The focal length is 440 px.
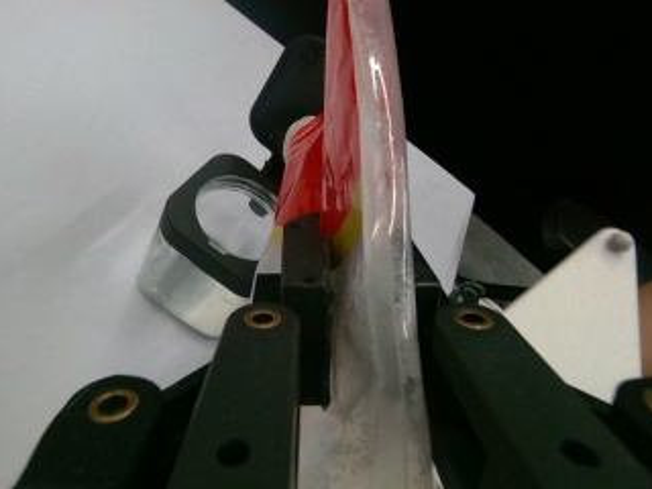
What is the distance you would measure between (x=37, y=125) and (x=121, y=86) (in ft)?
0.265

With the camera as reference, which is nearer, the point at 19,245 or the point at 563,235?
the point at 19,245

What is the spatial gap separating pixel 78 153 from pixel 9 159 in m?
0.043

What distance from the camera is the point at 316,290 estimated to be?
83mm

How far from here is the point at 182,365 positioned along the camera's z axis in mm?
267

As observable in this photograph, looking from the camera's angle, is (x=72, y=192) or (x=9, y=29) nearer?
(x=72, y=192)

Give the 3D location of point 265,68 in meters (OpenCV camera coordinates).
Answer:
(-0.065, -0.188, 0.469)

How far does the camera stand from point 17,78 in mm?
307

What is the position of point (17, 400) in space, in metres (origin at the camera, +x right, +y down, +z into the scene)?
(-0.157, 0.080, 0.213)

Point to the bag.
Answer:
(373, 204)

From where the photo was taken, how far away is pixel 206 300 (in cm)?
24.8

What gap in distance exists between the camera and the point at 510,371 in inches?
2.51

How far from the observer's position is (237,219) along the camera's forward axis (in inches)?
13.67

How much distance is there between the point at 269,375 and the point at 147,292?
232 mm

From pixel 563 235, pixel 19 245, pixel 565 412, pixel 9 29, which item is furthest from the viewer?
pixel 563 235

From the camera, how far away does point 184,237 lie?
0.219 meters

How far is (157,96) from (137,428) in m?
0.369

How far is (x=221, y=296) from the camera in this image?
241mm
